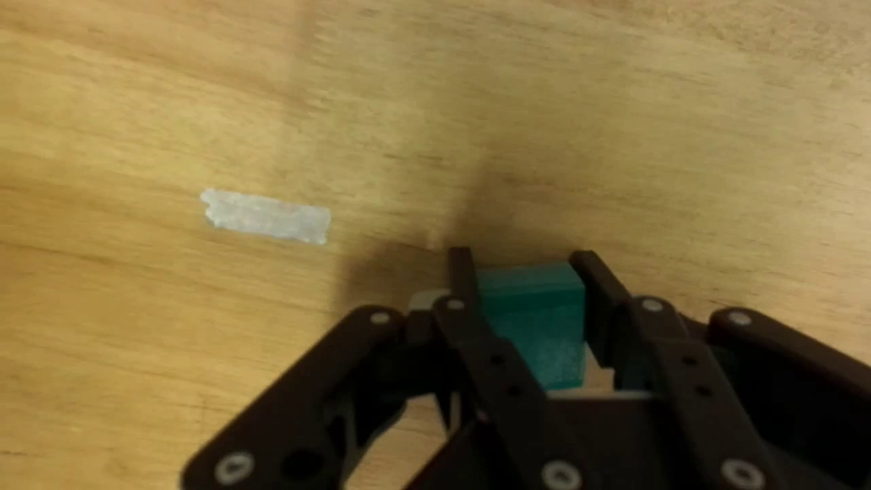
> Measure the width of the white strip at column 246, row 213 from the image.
1.2cm
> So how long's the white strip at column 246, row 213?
3.9cm
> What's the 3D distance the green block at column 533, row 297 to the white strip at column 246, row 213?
9.4cm
